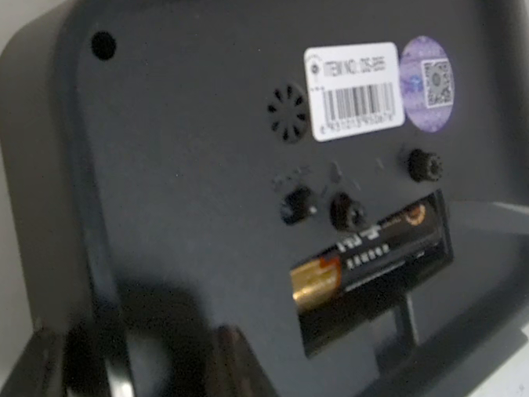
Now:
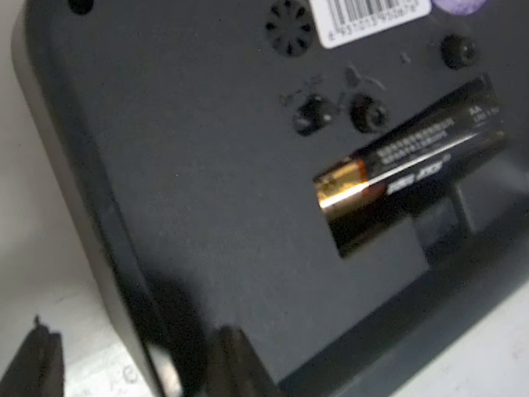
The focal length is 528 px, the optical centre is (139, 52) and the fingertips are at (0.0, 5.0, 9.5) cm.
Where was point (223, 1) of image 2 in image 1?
[234, 75]
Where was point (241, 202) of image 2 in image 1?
[230, 289]
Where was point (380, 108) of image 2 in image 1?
[358, 209]
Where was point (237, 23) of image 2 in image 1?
[244, 100]
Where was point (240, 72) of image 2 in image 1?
[240, 149]
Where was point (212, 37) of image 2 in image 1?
[220, 108]
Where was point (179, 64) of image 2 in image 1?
[186, 138]
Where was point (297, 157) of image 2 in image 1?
[279, 245]
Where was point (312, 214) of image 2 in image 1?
[285, 305]
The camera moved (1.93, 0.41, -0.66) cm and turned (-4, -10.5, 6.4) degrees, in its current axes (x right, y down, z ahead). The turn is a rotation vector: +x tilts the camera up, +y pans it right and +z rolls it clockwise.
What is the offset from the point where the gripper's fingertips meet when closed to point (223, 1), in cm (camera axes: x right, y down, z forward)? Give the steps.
Match in image 1: (234, 75)
Lens distortion: small
Without the rotation = (234, 75) rotated by (4, 10.5, -6.4) degrees = (338, 21)
Parallax in x = 338 - 223 = 115 px
Pixels from centre = 338 - 139 = 199 px
Depth = (focal length * move right - pixels from centre * move ahead) / parallax = (528 * 1.93 - 199 * (-0.66)) / 115 = (1019.04 - (-131.34)) / 115 = 1150.38 / 115 = 10.0 cm
Right of the camera = (x - centre x) * depth / focal length = (223 - 139) * 10.0 / 528 = 1.6 cm
Down from the camera = (y - centre y) * depth / focal length = (1 - 52) * 10.0 / 528 = -1.0 cm
Offset = (right, down, depth) - fingertips = (1.6, -1.0, 10.0) - (0.0, 5.0, 9.5) = (1.6, -6.0, 0.5) cm
Between the fingers? no
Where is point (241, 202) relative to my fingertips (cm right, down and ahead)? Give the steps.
Match in image 1: (230, 289)
Lens distortion: small
Without the rotation = (230, 289) rotated by (4, 10.5, -6.4) degrees = (355, 240)
Parallax in x = 355 - 241 = 114 px
Pixels from centre = 355 - 139 = 216 px
Depth = (focal length * move right - pixels from centre * move ahead) / parallax = (528 * 1.93 - 216 * (-0.66)) / 114 = (1019.04 - (-142.56)) / 114 = 1161.6 / 114 = 10.2 cm
Right of the camera: about 2.0 cm
Down from the camera: about 2.7 cm
Offset = (right, down, depth) - fingertips = (2.0, 2.7, 10.2) - (0.0, 5.0, 9.5) = (2.0, -2.3, 0.7) cm
Between the fingers? no
